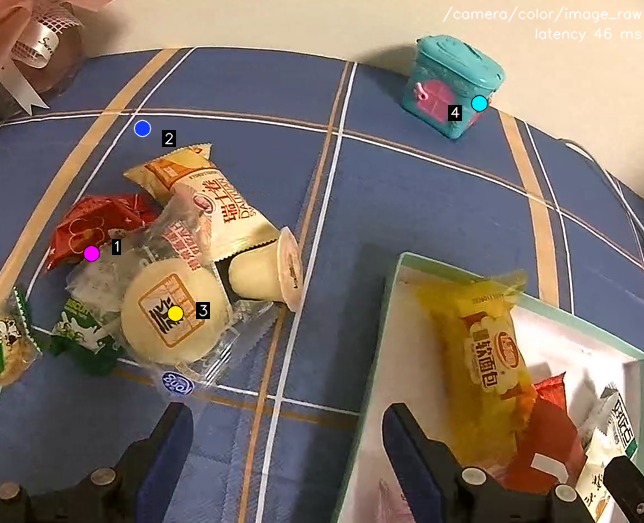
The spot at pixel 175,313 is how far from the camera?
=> 0.150 m
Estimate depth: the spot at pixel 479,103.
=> 0.280 m
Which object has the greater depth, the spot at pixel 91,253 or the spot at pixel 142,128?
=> the spot at pixel 142,128
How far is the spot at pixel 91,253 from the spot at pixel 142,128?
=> 0.150 m
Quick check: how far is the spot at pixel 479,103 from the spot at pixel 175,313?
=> 0.312 m
